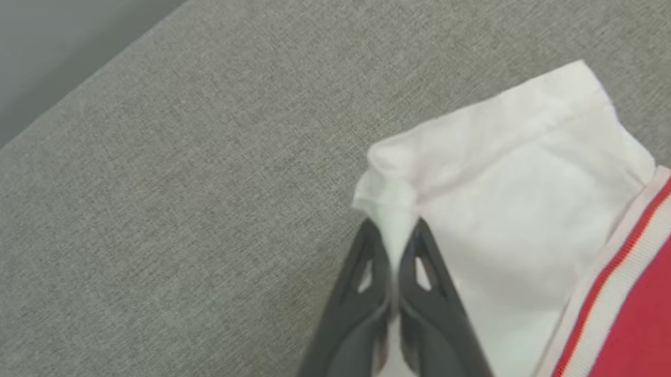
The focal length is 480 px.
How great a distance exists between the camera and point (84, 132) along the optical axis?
222 millimetres

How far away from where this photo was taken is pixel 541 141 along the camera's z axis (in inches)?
6.26

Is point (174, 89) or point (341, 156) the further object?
point (174, 89)

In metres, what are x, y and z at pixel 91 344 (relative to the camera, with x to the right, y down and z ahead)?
(-0.093, 0.060, 0.186)

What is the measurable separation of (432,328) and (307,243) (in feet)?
0.355

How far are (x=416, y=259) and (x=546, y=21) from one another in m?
0.147

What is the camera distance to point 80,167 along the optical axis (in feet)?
0.703

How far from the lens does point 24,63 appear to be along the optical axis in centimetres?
42.3

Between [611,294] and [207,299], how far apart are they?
146 mm

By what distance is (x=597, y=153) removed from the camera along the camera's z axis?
0.161m

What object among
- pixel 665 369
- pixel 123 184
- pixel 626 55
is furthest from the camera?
pixel 123 184

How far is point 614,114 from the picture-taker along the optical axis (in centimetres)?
16.0

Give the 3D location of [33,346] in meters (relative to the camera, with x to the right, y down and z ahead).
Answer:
(-0.118, 0.062, 0.191)

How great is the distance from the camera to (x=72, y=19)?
41.1cm

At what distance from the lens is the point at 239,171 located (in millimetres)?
195

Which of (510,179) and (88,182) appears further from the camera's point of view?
(88,182)

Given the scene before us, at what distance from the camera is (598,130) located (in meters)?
0.161

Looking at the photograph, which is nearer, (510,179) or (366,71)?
(510,179)

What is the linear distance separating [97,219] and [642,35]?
23.5 centimetres

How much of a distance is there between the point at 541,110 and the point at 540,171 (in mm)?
21

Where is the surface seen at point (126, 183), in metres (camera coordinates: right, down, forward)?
(-0.087, -0.002, 0.205)

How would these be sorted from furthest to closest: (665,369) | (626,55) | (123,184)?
1. (123,184)
2. (626,55)
3. (665,369)

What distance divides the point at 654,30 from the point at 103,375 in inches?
10.04
